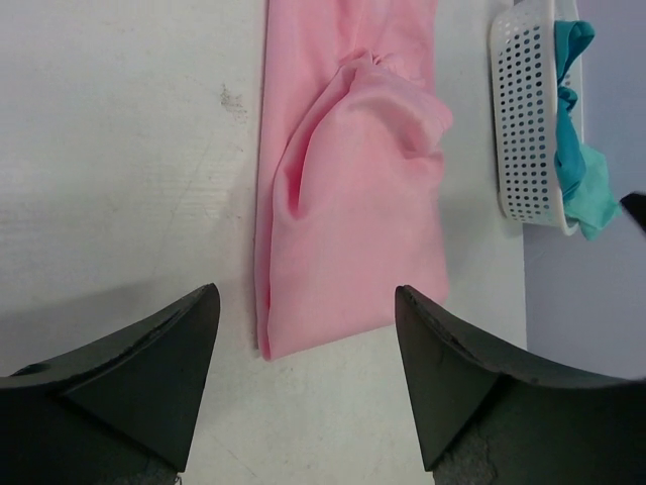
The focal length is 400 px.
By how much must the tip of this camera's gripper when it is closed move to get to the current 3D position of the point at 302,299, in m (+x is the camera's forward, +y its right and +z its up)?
(0.085, -0.006, -0.014)

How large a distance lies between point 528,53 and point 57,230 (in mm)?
575

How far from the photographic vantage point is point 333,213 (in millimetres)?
246

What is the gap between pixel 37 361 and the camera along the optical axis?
0.513 feet

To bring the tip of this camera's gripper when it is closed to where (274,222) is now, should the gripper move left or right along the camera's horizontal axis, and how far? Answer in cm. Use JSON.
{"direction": "left", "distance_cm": 2.1}

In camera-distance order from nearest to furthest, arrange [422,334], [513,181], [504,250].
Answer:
[422,334]
[513,181]
[504,250]

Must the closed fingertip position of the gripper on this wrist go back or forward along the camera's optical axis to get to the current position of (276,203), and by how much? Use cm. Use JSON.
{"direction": "forward", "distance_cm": 7.6}

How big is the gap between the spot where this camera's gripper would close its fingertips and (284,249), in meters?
0.076

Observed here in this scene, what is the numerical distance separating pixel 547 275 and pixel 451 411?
30.54 inches

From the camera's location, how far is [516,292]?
67.4 cm

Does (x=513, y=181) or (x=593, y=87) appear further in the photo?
(x=593, y=87)

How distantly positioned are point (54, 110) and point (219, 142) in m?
0.081

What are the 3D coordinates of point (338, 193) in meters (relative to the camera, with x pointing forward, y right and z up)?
(0.249, 0.011, 0.033)

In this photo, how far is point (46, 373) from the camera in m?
0.071

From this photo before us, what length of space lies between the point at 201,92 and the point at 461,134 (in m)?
0.370

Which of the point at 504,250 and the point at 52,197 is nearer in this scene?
the point at 52,197

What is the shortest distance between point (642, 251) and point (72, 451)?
0.821 meters

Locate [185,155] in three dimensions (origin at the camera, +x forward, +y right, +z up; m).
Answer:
(0.206, -0.071, 0.048)

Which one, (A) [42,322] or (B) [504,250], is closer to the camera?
(A) [42,322]

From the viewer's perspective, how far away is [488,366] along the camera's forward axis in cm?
7.3

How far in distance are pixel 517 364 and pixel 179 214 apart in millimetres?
173

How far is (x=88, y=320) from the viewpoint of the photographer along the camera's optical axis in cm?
17.1

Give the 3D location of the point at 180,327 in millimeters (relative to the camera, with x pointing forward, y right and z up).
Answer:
(107, -38, -22)

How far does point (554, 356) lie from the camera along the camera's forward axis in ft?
2.611

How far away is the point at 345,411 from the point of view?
0.311 metres

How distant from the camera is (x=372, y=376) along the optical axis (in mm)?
340

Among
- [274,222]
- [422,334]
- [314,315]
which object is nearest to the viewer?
[422,334]
